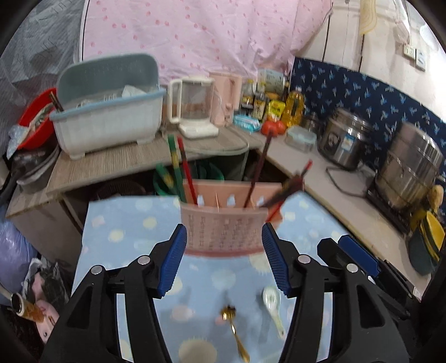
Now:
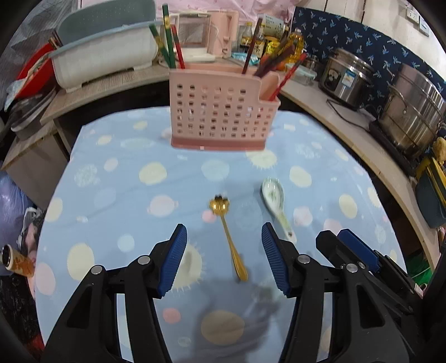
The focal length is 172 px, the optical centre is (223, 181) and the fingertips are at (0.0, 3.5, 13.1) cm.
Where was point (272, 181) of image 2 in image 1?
[271, 288]
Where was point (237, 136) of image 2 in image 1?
[243, 247]
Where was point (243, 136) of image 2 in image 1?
[248, 246]
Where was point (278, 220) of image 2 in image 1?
[274, 321]
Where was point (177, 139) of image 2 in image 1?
[189, 251]
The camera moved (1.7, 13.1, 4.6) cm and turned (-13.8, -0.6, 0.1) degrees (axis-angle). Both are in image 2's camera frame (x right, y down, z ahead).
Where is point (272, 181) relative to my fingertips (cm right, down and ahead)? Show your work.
In image 1: (271, 288)
Lens distortion: too large to triangulate
Depth by eye ≈ 26.8 cm
Right of the camera ≈ 7.8 cm
Down from the camera ≈ 0.1 cm
From the fingertips = (right, down, depth) - fingertips = (7.8, 0.1, 26.8) - (0.0, 3.5, 13.1) = (7.8, -3.4, 13.7) cm
Between the fingers? no
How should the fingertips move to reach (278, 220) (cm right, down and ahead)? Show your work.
In image 1: (274, 321)
Lens distortion: too large to triangulate
Depth by eye ≈ 21.7 cm
Right of the camera ≈ 7.4 cm
Down from the camera ≈ 5.1 cm
From the fingertips = (right, down, depth) - fingertips = (7.4, 5.1, 21.7) - (0.0, 3.5, 13.1) = (7.4, 1.6, 8.6) cm
Between the fingers? no
